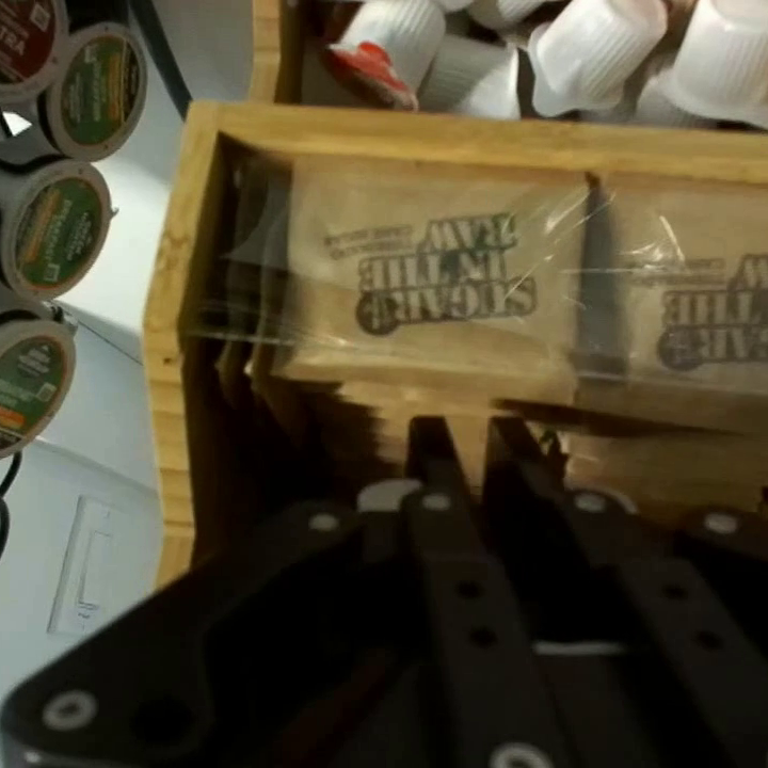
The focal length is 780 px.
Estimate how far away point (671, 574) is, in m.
0.10
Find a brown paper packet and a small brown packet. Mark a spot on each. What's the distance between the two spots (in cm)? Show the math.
Brown paper packet: at (755, 273), depth ≈ 15.5 cm
Small brown packet: at (432, 249), depth ≈ 16.3 cm
Difference in the image plane ≈ 6.3 cm
Depth difference = 16.3 − 15.5 = 0.8 cm
Total distance = √(difference in the image plane² + depth difference²) = √(6.3² + 0.8²) = 6.4 cm
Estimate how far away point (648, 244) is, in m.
0.16
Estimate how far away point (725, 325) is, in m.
0.15
